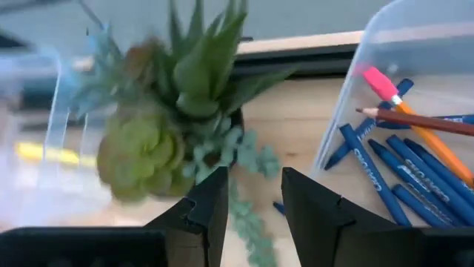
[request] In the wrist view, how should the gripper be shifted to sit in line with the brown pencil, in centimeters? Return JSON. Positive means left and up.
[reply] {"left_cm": -9.6, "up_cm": 1.2}
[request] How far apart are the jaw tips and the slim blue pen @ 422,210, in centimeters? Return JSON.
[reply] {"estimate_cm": 13.1}
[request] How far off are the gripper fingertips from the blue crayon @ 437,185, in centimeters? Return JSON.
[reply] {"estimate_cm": 13.0}
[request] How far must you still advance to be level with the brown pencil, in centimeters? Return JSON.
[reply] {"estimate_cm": 5.1}
